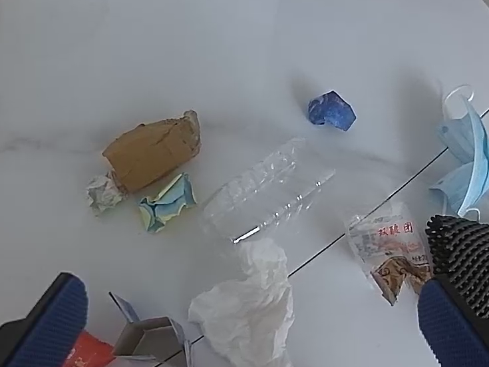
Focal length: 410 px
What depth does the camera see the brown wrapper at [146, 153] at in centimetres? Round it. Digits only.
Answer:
37
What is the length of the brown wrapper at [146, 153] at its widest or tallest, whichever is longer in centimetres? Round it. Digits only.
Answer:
9
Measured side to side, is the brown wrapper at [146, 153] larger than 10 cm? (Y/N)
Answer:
N
